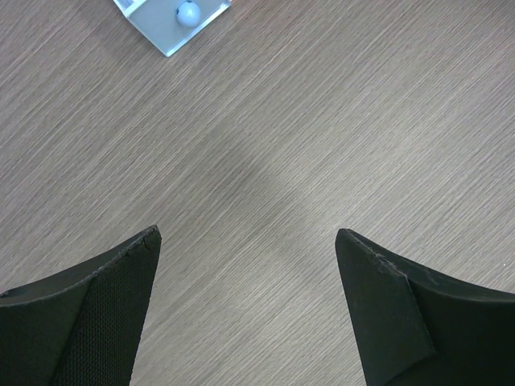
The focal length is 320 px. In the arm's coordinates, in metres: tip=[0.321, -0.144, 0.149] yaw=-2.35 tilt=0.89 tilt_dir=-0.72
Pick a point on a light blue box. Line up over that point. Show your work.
Light blue box: at (154, 16)
Spot straight below the gripper: (262, 216)
Error right in the picture ≈ -0.075 m
Error up in the picture ≈ 0.147 m
Picture right, in the arm's axes = (cos(yaw), sin(yaw)) = (cos(-2.35), sin(-2.35)) = (-0.703, -0.711)
Picture up, in the arm's axes = (-sin(yaw), cos(yaw)) = (0.711, -0.703)
Move = error right · picture right + error up · picture up = -0.075 · (-0.703, -0.711) + 0.147 · (0.711, -0.703) = (0.157, -0.050) m
Target = tip + move = (0.321, -0.144) + (0.157, -0.050) = (0.478, -0.194) m
Distance to move = √(0.157² + (-0.050)²) = 0.165 m
Lined up to begin with (within 0.02 m)? 0.165 ≥ 0.02, so no
